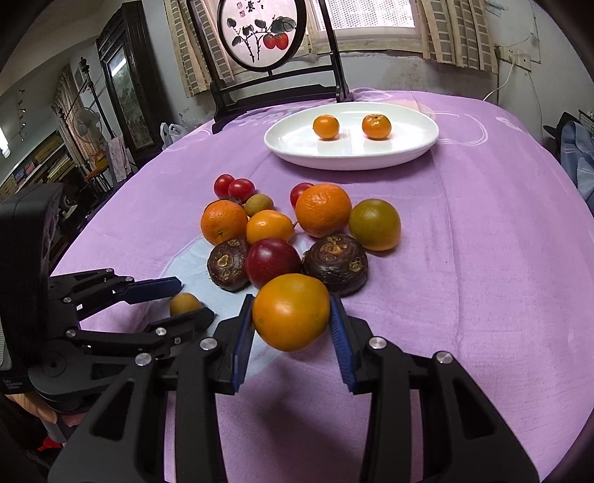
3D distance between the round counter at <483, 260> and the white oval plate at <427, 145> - 0.14 m
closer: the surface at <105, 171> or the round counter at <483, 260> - the round counter at <483, 260>
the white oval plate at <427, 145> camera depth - 0.20 m
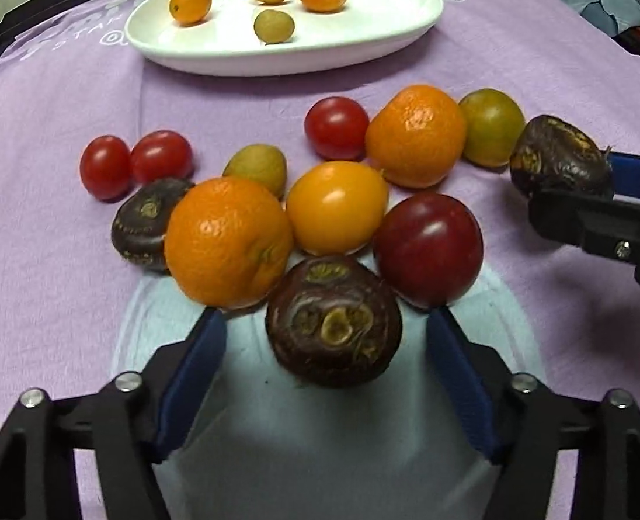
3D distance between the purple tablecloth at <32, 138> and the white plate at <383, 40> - 0.24 m
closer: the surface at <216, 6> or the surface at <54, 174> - the surface at <54, 174>
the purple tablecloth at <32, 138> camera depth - 0.18 m
